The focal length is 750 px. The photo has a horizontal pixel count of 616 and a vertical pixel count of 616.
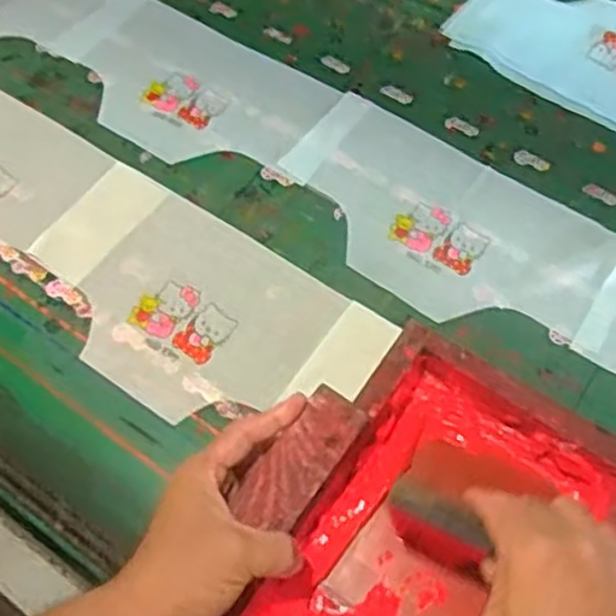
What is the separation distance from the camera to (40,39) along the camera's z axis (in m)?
0.824

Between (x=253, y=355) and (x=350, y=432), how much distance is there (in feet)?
0.446

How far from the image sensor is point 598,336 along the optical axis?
61.4 centimetres

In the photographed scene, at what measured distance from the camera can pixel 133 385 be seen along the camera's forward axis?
2.025 feet

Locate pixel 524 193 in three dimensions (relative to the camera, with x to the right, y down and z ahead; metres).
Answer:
(0.205, -0.108, 0.686)

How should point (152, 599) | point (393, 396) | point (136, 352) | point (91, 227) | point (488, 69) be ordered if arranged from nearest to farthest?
1. point (152, 599)
2. point (393, 396)
3. point (136, 352)
4. point (91, 227)
5. point (488, 69)

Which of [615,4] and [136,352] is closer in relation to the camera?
[136,352]

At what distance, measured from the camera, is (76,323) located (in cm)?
65.2

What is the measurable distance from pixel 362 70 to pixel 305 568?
496mm

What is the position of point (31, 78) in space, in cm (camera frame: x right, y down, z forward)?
(-29.5, -24.5, 79.9)

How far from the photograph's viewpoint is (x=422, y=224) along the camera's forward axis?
0.676m

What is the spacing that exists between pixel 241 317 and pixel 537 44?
437 mm

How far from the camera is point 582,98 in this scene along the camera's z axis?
0.734 metres

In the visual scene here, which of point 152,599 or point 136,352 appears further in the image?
point 136,352

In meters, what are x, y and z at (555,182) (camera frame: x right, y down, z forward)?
(0.235, -0.119, 0.689)

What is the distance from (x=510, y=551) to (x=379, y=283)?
0.287 metres

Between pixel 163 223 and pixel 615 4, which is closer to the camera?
pixel 163 223

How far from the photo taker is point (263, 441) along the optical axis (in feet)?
1.699

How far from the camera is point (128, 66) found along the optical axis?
78.3 centimetres

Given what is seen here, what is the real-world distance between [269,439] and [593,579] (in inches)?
8.73

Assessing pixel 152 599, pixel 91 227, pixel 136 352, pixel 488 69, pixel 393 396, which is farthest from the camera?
pixel 488 69

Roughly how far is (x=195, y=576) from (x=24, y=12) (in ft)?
2.242

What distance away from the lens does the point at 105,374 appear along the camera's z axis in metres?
0.629
